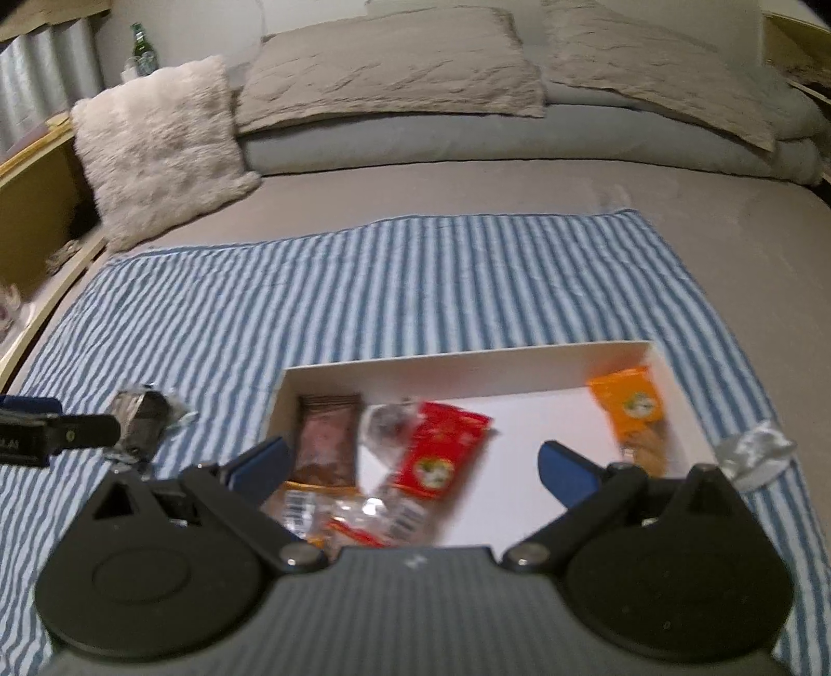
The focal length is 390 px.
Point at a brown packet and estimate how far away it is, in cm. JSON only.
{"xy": [327, 437], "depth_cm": 29.4}
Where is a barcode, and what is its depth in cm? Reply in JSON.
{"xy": [299, 507], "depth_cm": 23.5}
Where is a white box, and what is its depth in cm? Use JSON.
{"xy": [468, 359], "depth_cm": 30.8}
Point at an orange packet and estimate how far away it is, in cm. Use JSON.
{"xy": [631, 411], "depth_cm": 26.6}
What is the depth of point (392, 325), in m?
0.40
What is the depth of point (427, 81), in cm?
66.4
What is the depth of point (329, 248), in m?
0.51
